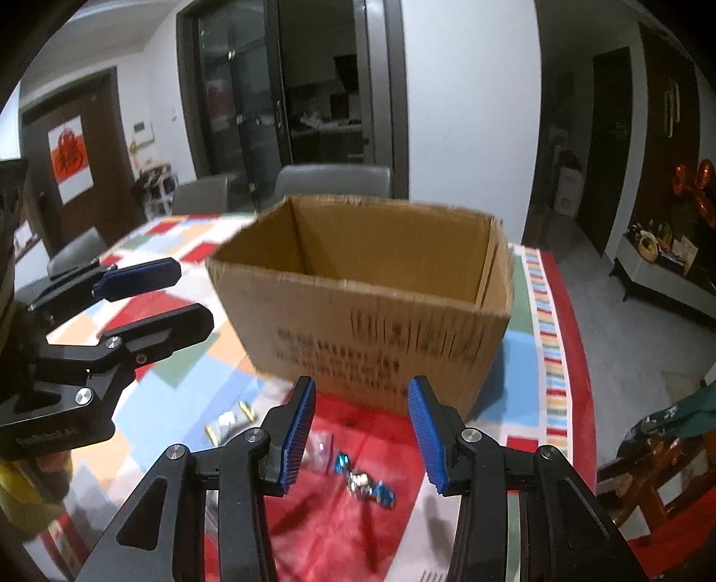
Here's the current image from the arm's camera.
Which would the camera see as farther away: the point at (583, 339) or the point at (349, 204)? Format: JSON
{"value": "point at (583, 339)"}
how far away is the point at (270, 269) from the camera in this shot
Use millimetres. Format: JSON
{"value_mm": 292}
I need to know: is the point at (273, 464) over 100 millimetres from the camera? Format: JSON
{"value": false}
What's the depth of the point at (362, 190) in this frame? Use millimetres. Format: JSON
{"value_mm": 634}
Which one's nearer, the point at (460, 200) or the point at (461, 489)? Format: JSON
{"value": "point at (461, 489)"}
